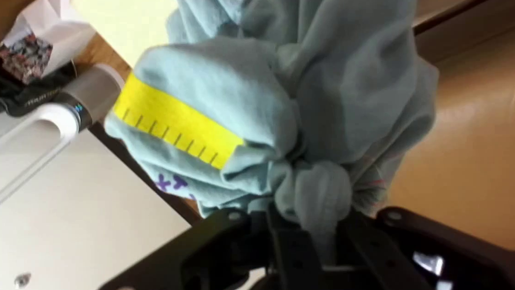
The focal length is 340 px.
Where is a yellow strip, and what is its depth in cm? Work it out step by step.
Pixel: (147, 108)
Endpoints: (167, 142), (188, 105)
Size in the image = √((188 - 167)² + (142 - 105)²) = 43 px
True size ≈ 1.8 cm
Distance = focal length × true size / size in the image = 340 × 1.8 / 43 = 14.2 cm
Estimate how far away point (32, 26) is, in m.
1.347
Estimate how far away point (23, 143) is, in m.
1.631
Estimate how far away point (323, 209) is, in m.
0.119
